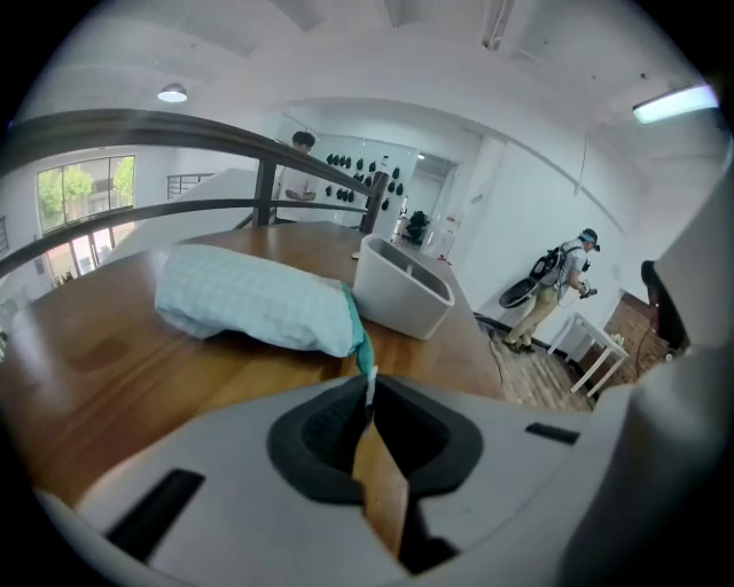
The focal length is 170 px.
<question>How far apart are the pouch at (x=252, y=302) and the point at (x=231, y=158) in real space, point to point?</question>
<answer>About 425.9cm.</answer>
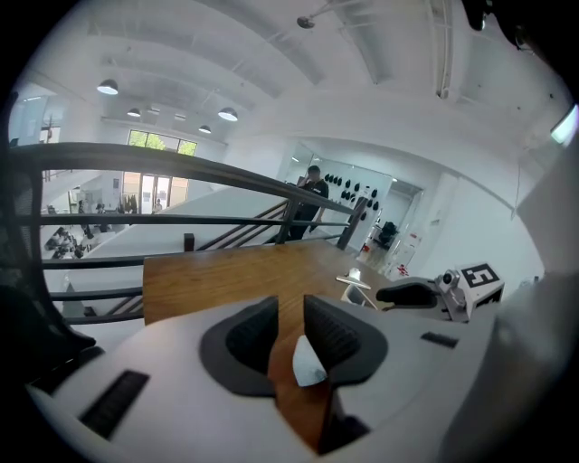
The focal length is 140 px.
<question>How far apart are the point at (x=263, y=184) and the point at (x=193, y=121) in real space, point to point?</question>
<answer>About 631.0cm.</answer>
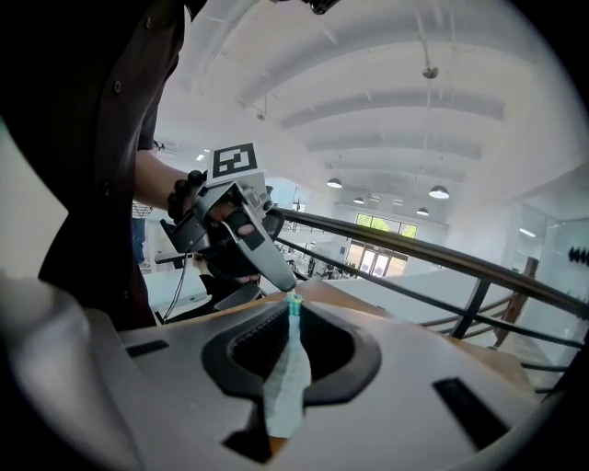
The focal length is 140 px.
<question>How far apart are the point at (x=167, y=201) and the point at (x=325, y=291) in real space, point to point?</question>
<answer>About 55.5cm.</answer>
